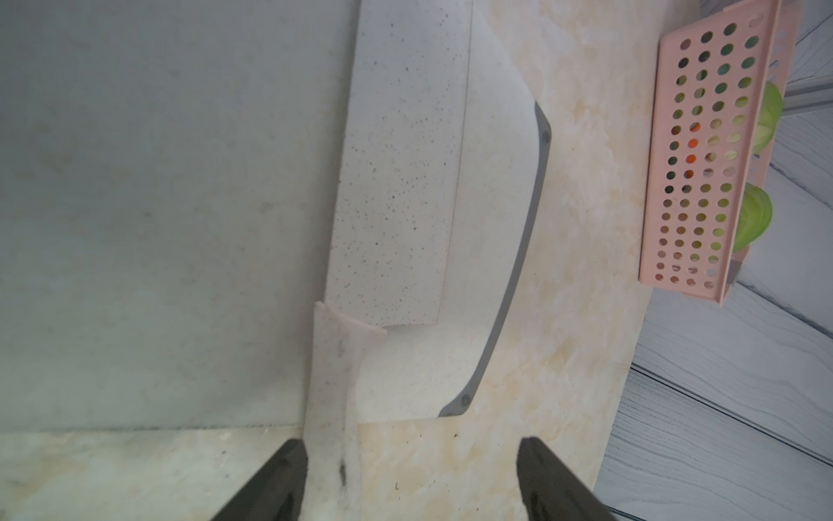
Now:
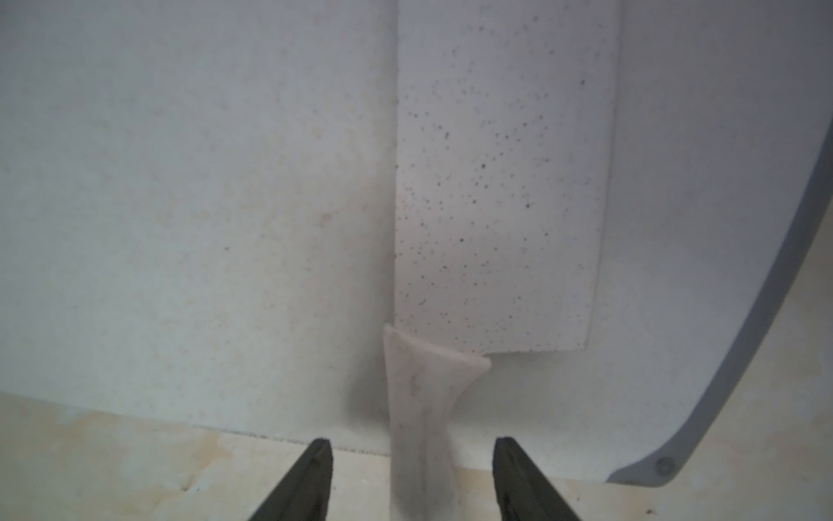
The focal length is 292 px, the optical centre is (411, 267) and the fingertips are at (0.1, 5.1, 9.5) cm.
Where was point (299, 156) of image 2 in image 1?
[250, 147]
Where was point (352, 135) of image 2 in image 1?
[300, 146]
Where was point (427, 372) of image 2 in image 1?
[350, 338]
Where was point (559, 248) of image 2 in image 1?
[428, 258]
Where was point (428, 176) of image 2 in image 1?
[360, 194]
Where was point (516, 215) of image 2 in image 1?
[408, 232]
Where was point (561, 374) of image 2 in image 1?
[421, 341]
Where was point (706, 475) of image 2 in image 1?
[480, 404]
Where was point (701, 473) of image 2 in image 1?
[478, 403]
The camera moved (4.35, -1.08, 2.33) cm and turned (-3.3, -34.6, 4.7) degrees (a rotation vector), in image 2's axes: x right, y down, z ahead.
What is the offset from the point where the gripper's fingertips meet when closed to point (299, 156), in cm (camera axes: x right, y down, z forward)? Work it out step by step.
Same point in image 1: (250, 147)
Lens distortion: small
Without the rotation = (250, 147) rotated by (3.3, 34.6, -4.7) degrees = (430, 149)
Disparity in x = 430 - 299 = 131 px
Pixels from centre = 430 - 411 = 19 px
Depth = (focal length * move right - pixels from centre * move ahead) / disparity = (292 * 4.35 - 19 * 2.33) / 131 = (1270.2 - 44.27) / 131 = 1225.93 / 131 = 9.4 cm
Right of the camera: about -3.6 cm
Down from the camera: about -3.3 cm
From the fingertips = (right, down, depth) - fingertips = (-3.6, -3.3, 9.4) - (0.1, 5.1, 9.5) = (-3.7, -8.4, -0.1) cm
Between the fingers? no
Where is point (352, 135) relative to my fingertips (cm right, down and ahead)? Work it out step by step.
Same point in image 1: (300, 146)
Lens distortion: small
Without the rotation = (300, 146) rotated by (3.3, 34.6, -4.7) degrees = (472, 134)
Disparity in x = 472 - 352 = 120 px
Pixels from centre = 472 - 411 = 61 px
Depth = (focal length * move right - pixels from centre * move ahead) / disparity = (292 * 4.35 - 61 * 2.33) / 120 = (1270.2 - 142.13) / 120 = 1128.07 / 120 = 9.4 cm
Right of the camera: about -1.9 cm
Down from the camera: about -4.0 cm
From the fingertips = (right, down, depth) - fingertips = (-1.9, -4.0, 9.4) - (0.1, 5.1, 9.5) = (-2.0, -9.1, -0.1) cm
Between the fingers? no
